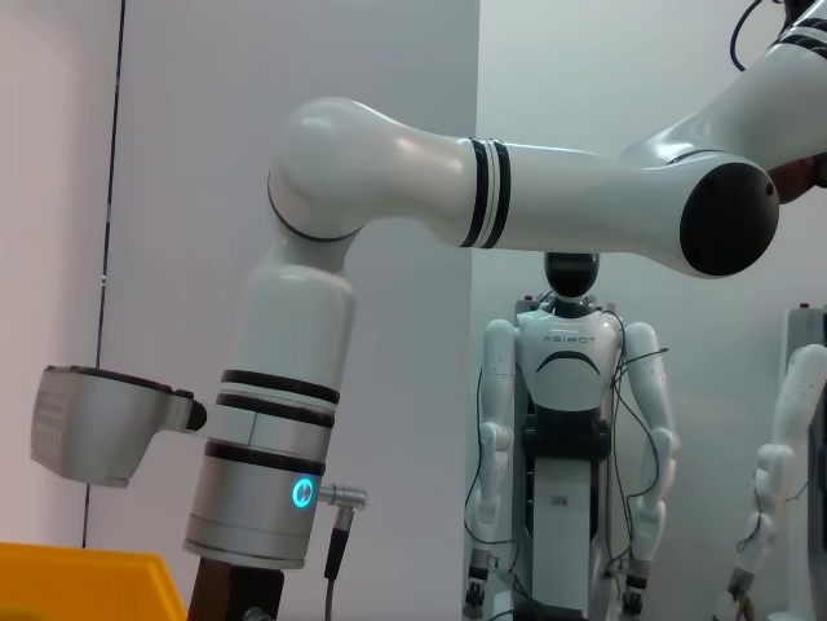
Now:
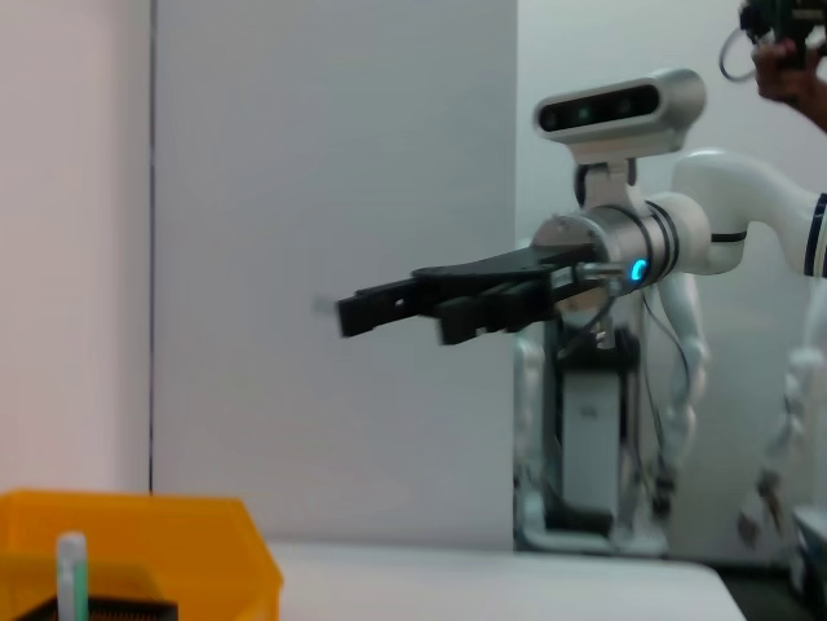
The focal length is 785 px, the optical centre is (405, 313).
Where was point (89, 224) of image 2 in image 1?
[35, 271]
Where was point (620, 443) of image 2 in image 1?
[591, 535]
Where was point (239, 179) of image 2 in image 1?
[196, 235]
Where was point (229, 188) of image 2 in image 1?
[185, 243]
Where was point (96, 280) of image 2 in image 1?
[37, 329]
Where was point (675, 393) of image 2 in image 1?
[645, 484]
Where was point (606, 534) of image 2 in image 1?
out of view
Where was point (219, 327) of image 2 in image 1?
[164, 385]
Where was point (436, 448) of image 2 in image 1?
[384, 517]
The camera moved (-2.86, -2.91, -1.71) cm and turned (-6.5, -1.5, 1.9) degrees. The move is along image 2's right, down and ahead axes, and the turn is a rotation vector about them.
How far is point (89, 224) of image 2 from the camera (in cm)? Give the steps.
In image 1: (35, 271)
Lens distortion: small
Without the rotation = (35, 271) rotated by (6.5, 1.5, -1.9) degrees = (53, 194)
Parallax in x = 53 - 89 = -36 px
Pixels from centre = 53 - 405 = -352 px
Depth = (focal length × move right - pixels from centre × move ahead) / parallax = (785 × (-2.86) - (-352) × (-1.71)) / (-36) = (-2245.1 - 601.92) / (-36) = -2847.02 / (-36) = 79.1 cm
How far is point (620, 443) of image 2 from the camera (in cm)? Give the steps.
In image 1: (591, 535)
Lens distortion: small
Without the rotation = (591, 535) rotated by (6.5, 1.5, -1.9) degrees = (614, 436)
Parallax in y = 436 - 443 = -7 px, too small to triangulate
Estimated depth ≈ 258.0 cm
